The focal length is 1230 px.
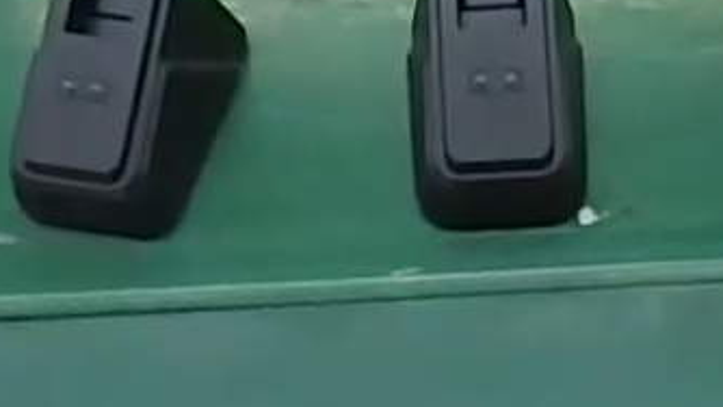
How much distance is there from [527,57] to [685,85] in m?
0.055

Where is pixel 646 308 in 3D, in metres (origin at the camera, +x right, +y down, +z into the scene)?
(0.064, 0.024, 0.271)

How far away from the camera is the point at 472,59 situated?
29.0 cm

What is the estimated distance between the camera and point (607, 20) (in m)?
0.332

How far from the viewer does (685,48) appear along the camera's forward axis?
325 mm

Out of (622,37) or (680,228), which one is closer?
(680,228)

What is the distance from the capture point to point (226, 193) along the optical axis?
0.324 meters

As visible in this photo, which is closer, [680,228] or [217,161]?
[680,228]

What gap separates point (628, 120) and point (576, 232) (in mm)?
37

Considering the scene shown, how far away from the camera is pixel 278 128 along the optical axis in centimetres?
32.8

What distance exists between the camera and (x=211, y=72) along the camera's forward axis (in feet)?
1.058

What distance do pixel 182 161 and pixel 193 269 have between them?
0.027 meters

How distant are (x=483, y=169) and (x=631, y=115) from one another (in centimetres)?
5.2

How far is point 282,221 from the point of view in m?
0.315

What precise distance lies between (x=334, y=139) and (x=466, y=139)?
0.152 feet

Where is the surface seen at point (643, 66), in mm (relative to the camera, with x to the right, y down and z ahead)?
(75, -37, 324)

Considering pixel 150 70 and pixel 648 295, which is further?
pixel 150 70

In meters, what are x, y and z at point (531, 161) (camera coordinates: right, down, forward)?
(0.040, -0.010, 0.287)

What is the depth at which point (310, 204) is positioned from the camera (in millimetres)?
315

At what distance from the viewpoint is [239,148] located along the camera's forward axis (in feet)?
1.080

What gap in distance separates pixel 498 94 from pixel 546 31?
0.019 m
